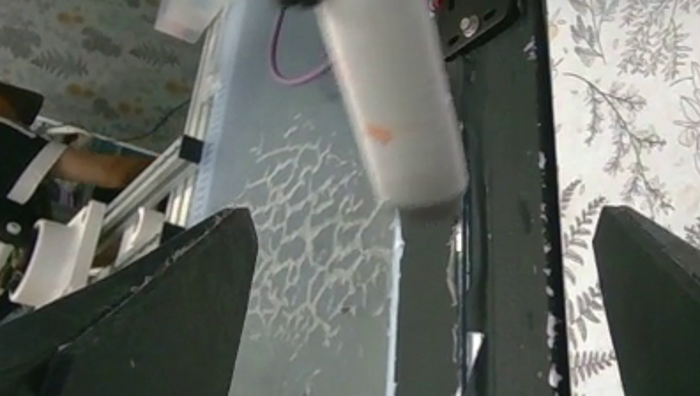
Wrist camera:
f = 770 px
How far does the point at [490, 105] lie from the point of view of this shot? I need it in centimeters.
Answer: 45.5 cm.
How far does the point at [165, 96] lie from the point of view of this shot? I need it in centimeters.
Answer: 244.4 cm.
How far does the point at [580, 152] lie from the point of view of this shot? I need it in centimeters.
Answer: 38.2 cm.
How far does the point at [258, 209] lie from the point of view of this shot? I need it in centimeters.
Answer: 69.6 cm.
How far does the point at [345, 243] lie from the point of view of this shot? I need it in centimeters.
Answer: 54.8 cm.
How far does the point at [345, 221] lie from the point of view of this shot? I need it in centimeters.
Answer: 55.8 cm.
